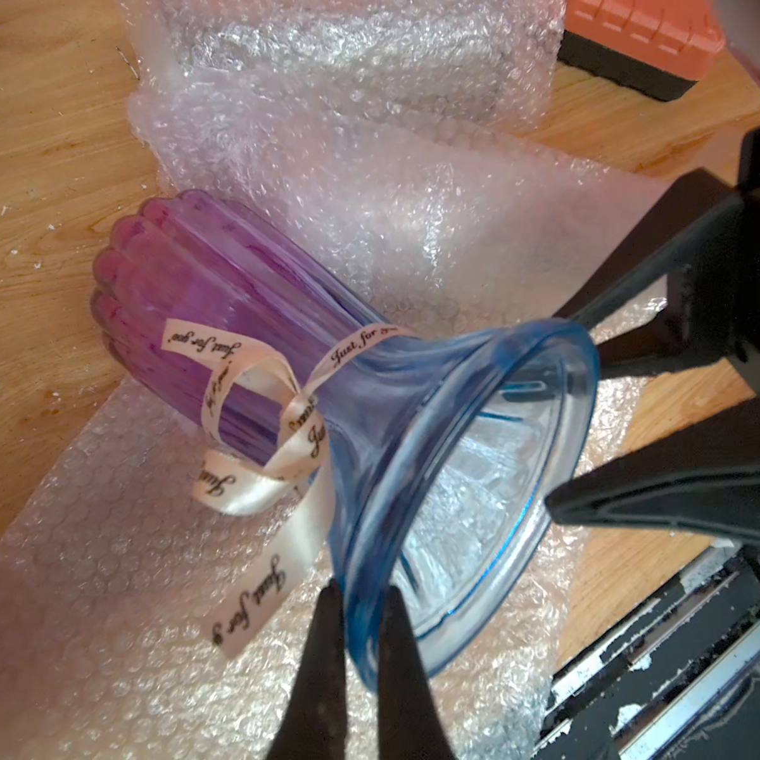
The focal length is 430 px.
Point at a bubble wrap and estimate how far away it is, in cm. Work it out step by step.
Location: (462, 59)
Opposite edges: (144, 64), (554, 64)
Size in pixels = 554 - 144 = 410 px
Real size ≈ 25.7 cm
Distance = focal length · real size / size in pixels = 430 · 25.7 / 410 = 27.0 cm
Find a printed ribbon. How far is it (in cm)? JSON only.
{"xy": [242, 368], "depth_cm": 13.9}
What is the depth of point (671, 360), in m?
0.16
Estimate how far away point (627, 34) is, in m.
0.36
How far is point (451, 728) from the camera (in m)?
0.24
